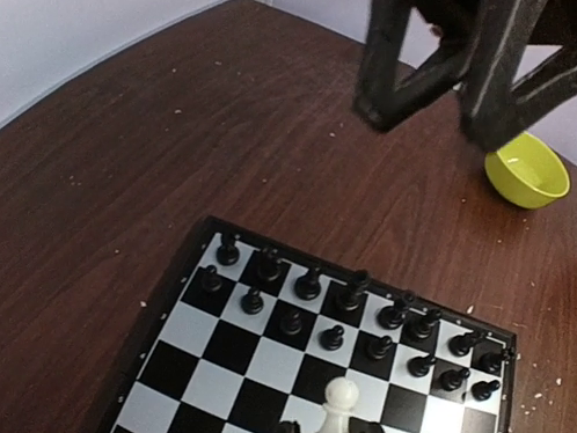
Given the point at x=155, y=217 and the point at x=309, y=97, the farther one from the lens is the point at x=309, y=97.
Of the two, the point at x=154, y=5 and the point at x=291, y=340, the farther is the point at x=154, y=5.
The scene depth at the point at x=77, y=129 is 37.4 cm.
From the lens, the point at x=362, y=180 is about 38.8 cm away.
Going straight from the point at x=154, y=5 to the point at x=155, y=217 covers 38.9 cm.
The distance from the camera to the point at x=534, y=411 is 25.8 cm.
A straight line from the point at x=534, y=411 to the point at x=291, y=340 would be 22.3 cm long.
